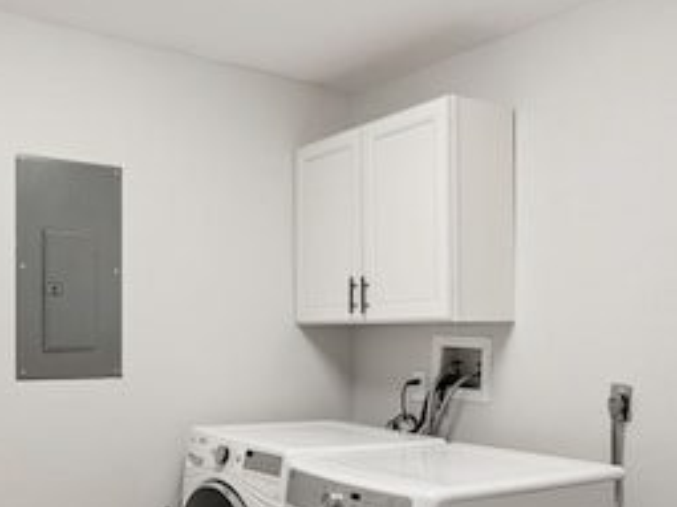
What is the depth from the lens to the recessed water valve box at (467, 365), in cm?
286.7
